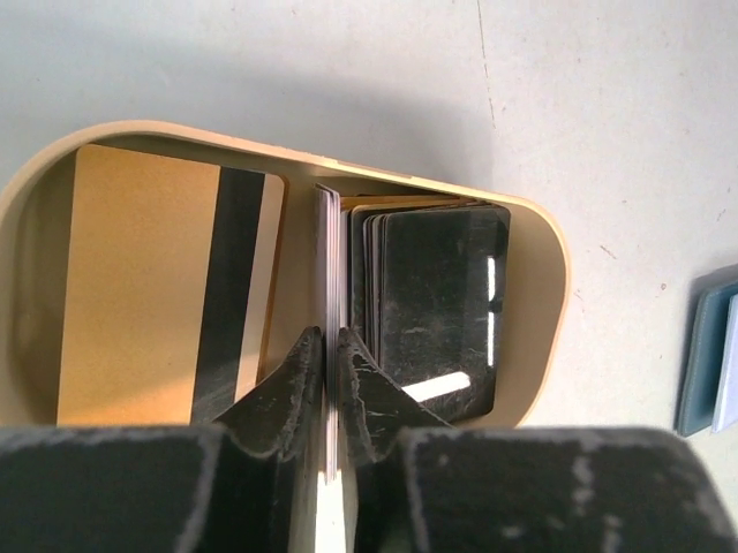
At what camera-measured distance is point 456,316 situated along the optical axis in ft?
0.618

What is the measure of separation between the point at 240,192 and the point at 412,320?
0.077m

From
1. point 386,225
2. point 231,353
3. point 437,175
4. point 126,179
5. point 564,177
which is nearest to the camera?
point 126,179

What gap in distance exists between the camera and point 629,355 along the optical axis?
11.80 inches

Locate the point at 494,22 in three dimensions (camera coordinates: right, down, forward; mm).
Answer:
(50, -103, 204)

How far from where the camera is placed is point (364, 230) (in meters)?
0.168

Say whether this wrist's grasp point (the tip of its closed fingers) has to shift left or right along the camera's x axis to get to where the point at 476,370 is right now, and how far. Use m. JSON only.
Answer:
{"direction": "right", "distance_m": 0.054}

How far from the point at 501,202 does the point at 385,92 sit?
61 millimetres

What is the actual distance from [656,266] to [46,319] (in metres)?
0.301

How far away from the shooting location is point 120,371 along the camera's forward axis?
0.131 meters

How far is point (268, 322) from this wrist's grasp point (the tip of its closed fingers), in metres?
0.021

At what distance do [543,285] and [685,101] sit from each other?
0.152 meters

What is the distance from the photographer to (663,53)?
0.836 feet

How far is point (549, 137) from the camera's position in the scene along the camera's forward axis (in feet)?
0.763

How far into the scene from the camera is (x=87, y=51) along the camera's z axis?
14.0 cm

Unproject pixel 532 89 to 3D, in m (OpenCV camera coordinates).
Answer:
(0.071, -0.082, 0.222)

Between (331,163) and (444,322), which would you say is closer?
(331,163)

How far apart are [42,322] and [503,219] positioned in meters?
0.160

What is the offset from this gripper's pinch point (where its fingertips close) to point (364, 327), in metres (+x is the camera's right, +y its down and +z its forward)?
(0.010, -0.001, 0.023)

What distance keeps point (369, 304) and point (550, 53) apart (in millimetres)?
143

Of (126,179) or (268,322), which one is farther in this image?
(268,322)

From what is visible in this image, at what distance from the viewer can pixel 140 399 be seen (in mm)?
135

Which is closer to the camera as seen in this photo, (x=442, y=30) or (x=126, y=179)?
(x=126, y=179)

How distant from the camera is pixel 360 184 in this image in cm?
17.9

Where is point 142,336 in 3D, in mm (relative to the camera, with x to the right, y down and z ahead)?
(-63, 17, 132)

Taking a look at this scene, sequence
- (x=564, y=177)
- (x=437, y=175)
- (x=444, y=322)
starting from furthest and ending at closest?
1. (x=564, y=177)
2. (x=437, y=175)
3. (x=444, y=322)

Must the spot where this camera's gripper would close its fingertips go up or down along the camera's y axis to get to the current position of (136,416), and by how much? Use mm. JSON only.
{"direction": "down", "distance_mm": 22}
